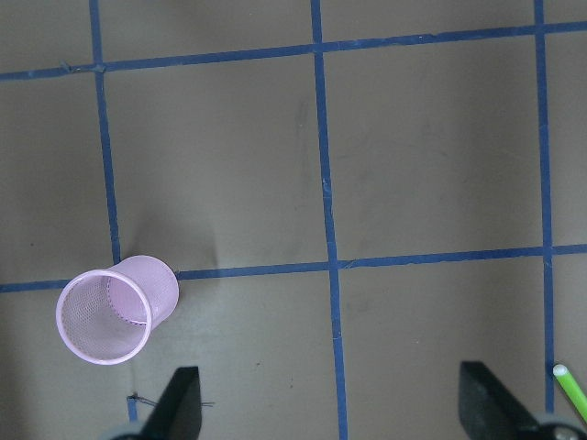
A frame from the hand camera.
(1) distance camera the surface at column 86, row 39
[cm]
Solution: 46.8 cm
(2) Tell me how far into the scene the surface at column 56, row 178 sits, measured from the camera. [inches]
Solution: 19.0 in
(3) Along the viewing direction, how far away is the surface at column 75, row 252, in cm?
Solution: 48.9 cm
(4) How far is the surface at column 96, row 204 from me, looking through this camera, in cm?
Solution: 48.4 cm
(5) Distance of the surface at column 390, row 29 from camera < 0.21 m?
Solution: no
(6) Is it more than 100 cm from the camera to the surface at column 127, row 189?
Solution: no
